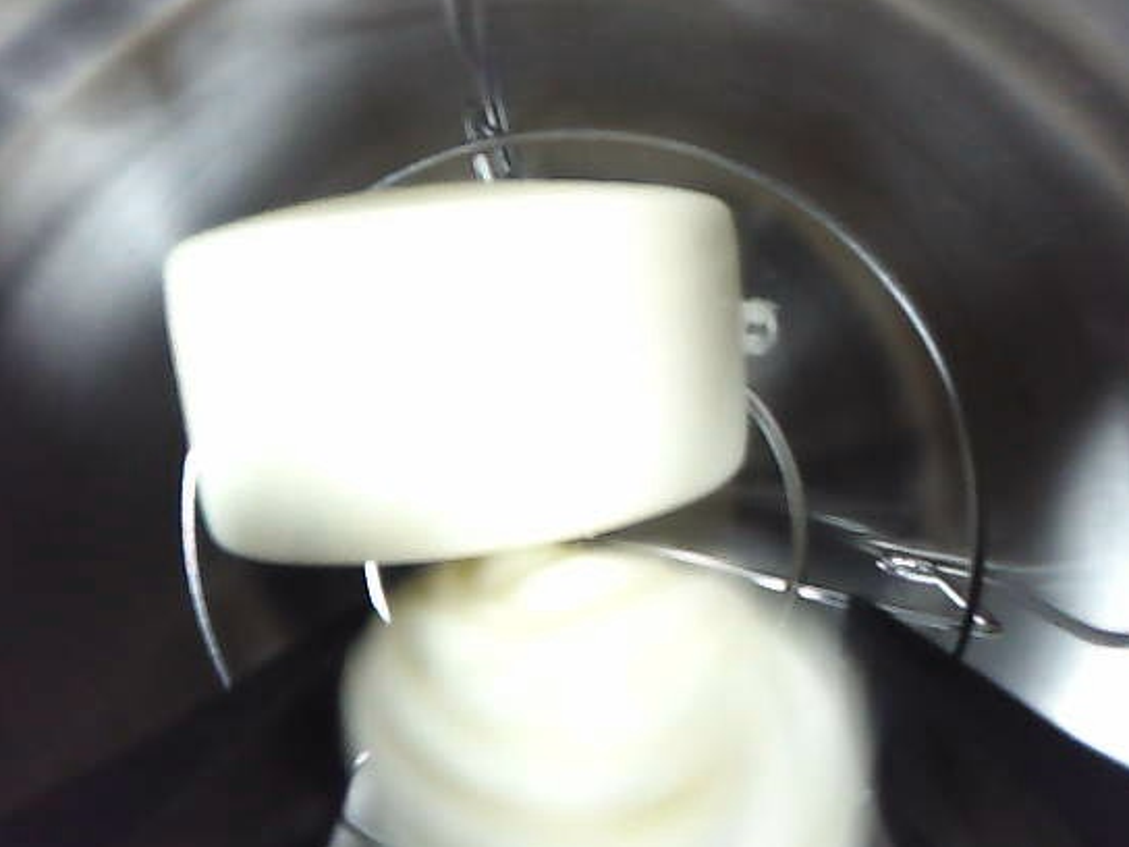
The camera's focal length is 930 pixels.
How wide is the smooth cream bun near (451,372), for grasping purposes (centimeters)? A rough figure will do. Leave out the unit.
3
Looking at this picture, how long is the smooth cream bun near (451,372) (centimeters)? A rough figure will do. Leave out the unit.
6
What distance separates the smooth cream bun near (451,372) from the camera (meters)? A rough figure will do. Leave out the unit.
0.08
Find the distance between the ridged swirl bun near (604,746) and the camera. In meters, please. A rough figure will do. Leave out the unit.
0.10
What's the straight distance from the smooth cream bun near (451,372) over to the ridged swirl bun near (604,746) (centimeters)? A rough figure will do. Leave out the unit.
4
